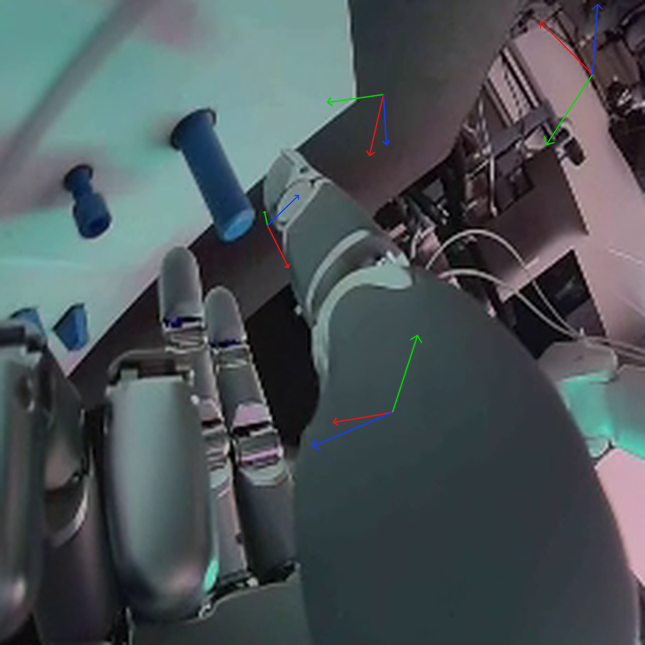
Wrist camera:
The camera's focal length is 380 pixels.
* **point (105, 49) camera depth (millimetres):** 89
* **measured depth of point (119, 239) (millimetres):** 177
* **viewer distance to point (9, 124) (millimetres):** 85
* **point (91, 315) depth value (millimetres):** 224
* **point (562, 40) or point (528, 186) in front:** point (528, 186)
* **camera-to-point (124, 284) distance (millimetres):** 228
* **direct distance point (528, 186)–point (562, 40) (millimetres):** 1854
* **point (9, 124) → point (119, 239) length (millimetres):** 94
